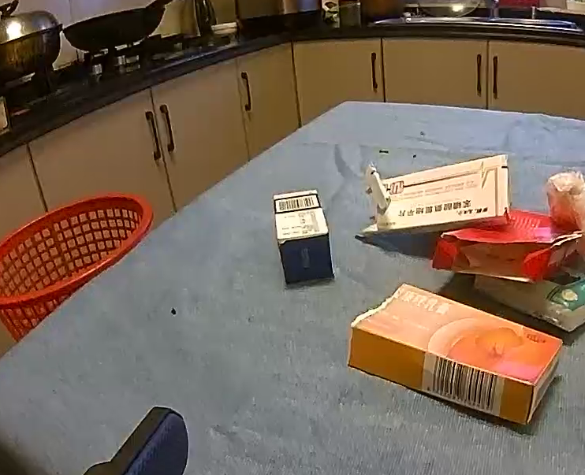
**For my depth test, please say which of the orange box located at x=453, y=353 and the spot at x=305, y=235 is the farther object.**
spot at x=305, y=235

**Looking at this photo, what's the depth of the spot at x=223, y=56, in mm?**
1406

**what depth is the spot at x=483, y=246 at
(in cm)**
26.9

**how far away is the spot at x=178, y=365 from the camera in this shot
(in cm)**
27.2

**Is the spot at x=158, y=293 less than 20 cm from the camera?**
No.

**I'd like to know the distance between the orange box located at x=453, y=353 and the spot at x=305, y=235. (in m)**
0.137

